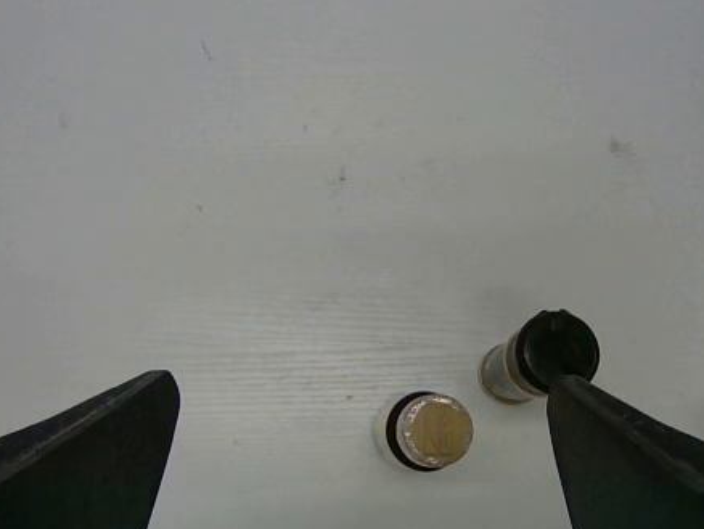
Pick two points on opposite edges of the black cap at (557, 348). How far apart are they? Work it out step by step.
Actual size ~ 4.0 cm
Endpoints: (516, 361), (594, 337)
Size in pixels = sqrt((594 - 516)**2 + (361 - 337)**2) = 82 px
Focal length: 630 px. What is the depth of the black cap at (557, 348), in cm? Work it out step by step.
Depth = focal length * actual size / size in pixels = 630 * 4.0 / 82 = 30.7 cm
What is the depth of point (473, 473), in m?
0.385
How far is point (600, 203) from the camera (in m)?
0.423
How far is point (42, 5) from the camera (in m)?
0.433
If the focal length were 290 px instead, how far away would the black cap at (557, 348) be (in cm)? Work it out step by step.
Depth = focal length * actual size / size in pixels = 290 * 4.0 / 82 = 14.1 cm
